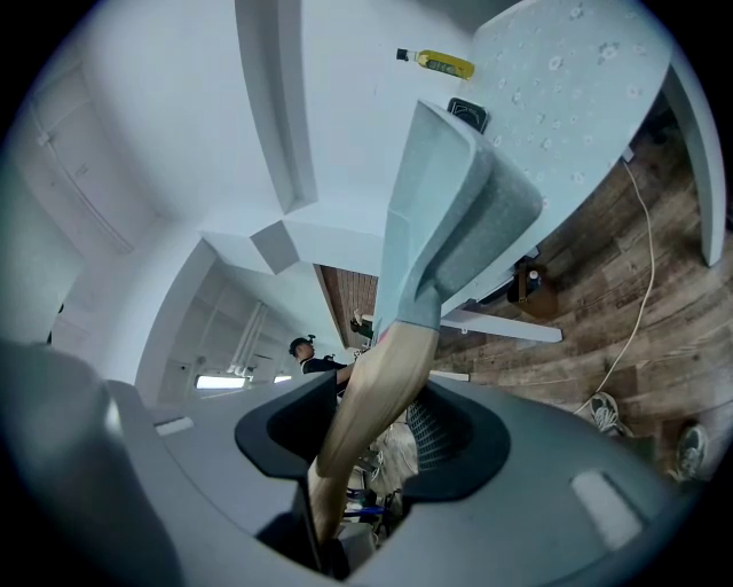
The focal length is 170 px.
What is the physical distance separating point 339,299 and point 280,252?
114.8 cm

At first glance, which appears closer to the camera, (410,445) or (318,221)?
(318,221)

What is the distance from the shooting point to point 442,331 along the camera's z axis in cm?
168.4

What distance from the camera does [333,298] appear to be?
208.4 cm

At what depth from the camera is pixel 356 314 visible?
6.823 feet

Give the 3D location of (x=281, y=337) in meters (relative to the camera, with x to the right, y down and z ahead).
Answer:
(-2.163, 1.203, 3.970)

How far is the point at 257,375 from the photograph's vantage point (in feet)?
10.162

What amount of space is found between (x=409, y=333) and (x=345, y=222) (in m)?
0.847

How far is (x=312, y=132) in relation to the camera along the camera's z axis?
0.567 m

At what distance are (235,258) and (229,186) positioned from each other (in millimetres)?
510

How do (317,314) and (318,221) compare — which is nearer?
(318,221)

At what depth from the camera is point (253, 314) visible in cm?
272.9

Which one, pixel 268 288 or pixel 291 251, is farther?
pixel 268 288

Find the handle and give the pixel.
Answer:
[384, 385]

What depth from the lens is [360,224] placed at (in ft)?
2.755

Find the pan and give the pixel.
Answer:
[452,206]

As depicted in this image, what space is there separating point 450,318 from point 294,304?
2.198 meters

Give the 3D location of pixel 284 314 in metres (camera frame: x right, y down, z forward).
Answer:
(-1.518, 0.459, 2.957)

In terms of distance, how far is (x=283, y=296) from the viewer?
2.128 meters
